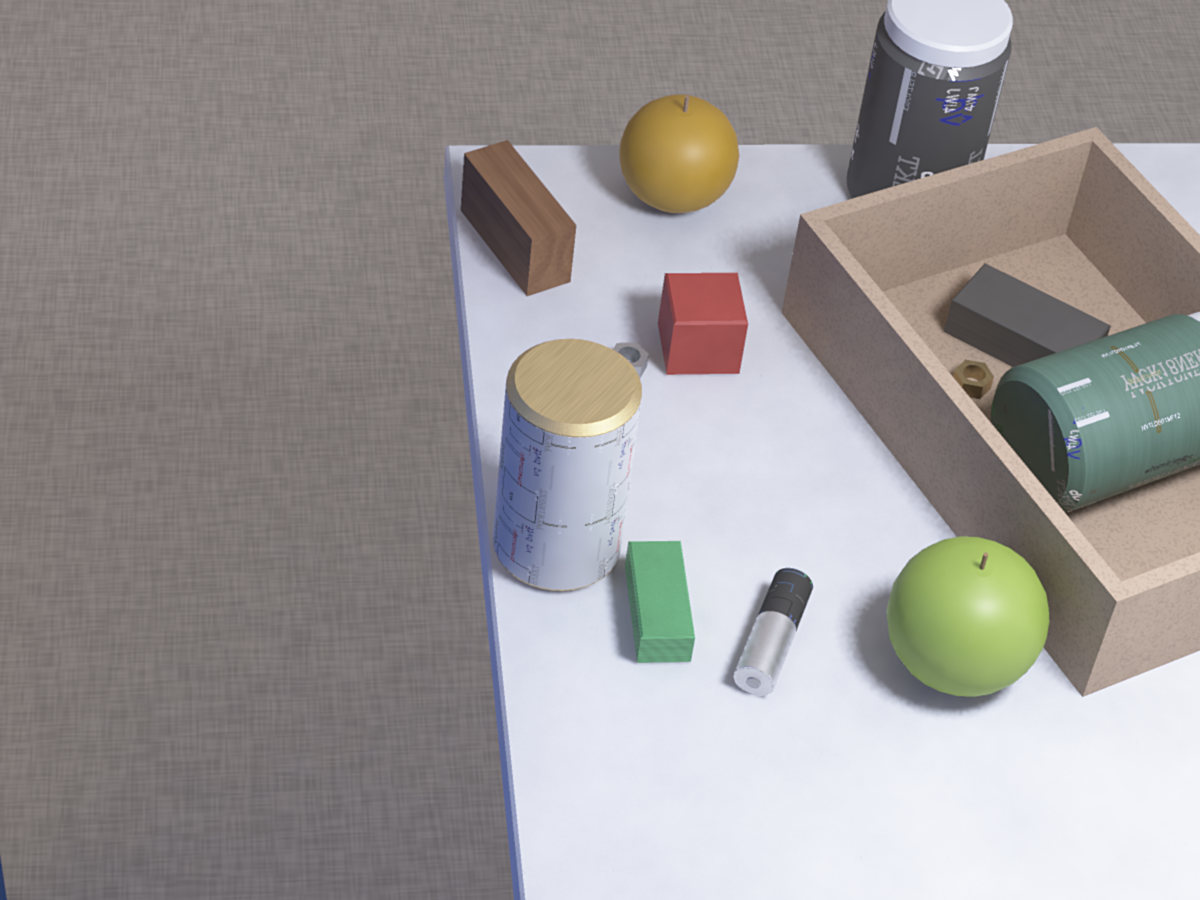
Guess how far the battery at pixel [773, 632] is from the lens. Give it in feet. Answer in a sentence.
In camera coordinates, the battery at pixel [773, 632] has a depth of 4.2 feet.

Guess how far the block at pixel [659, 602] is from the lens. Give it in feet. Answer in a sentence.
In camera coordinates, the block at pixel [659, 602] has a depth of 4.2 feet.

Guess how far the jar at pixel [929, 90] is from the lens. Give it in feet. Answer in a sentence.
In camera coordinates, the jar at pixel [929, 90] has a depth of 4.7 feet.

